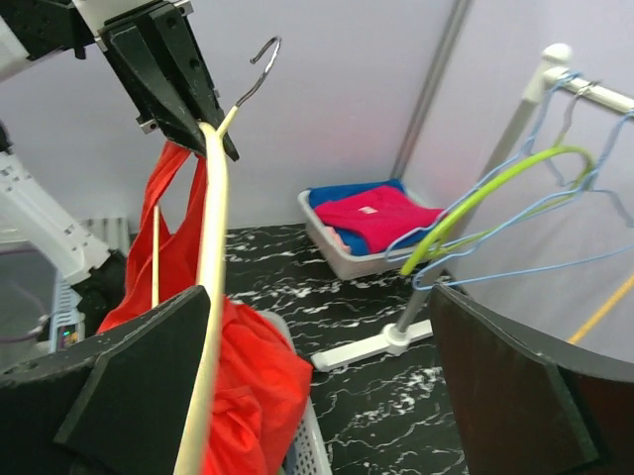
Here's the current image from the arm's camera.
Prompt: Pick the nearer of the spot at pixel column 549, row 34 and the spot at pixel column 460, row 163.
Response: The closer one is the spot at pixel column 549, row 34.

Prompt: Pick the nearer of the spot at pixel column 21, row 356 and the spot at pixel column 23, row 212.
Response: The closer one is the spot at pixel column 23, row 212.

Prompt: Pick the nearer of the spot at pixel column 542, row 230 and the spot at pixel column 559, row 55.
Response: The closer one is the spot at pixel column 559, row 55.

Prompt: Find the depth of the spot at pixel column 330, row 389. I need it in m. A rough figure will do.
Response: The spot at pixel column 330, row 389 sits about 0.68 metres away.

